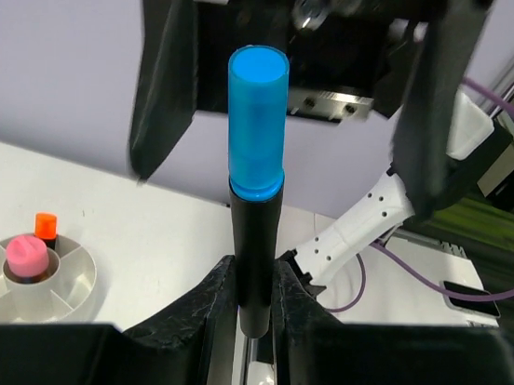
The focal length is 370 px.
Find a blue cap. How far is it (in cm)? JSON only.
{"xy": [258, 69], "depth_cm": 8.8}
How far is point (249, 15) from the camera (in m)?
0.16
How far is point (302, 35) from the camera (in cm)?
16.7
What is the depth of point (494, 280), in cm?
242.0
